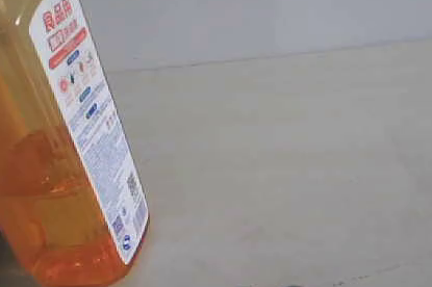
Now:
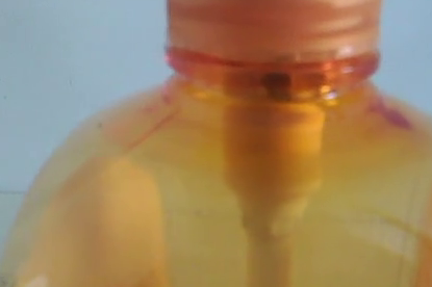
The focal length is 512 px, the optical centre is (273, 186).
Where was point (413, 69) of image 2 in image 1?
out of view
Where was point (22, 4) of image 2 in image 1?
out of view
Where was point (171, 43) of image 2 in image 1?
out of view
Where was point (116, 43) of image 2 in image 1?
out of view
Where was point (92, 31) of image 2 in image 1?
out of view
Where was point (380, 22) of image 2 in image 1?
out of view
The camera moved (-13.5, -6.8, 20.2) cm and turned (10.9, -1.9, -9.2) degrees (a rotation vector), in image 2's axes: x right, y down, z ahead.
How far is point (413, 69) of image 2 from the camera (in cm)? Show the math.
Match in image 1: out of view, so can't triangulate
Estimated depth ~ 40.8 cm
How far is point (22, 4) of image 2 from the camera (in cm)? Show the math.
Match in image 1: out of view, so can't triangulate
Estimated depth ~ 39.8 cm
